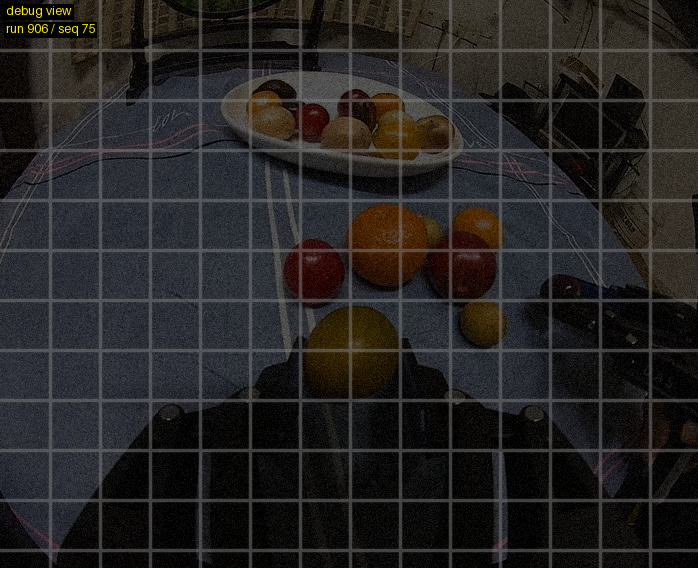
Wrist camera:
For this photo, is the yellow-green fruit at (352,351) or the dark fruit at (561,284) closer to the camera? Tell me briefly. Looks like the yellow-green fruit.
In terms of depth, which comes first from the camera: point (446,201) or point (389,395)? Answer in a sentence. The nearer one is point (389,395).
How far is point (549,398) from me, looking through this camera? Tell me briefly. Looks like 0.128 metres.
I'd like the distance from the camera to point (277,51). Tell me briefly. 0.362 metres from the camera.
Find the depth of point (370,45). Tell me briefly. Roughly 0.823 metres.
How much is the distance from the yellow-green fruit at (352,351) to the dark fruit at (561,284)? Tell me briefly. About 0.140 metres, straight-line.
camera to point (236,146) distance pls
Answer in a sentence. Point (236,146) sits about 0.194 metres away.
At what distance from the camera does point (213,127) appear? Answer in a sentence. It's 0.205 metres away.
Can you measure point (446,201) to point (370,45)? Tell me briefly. 1.106 metres or so.
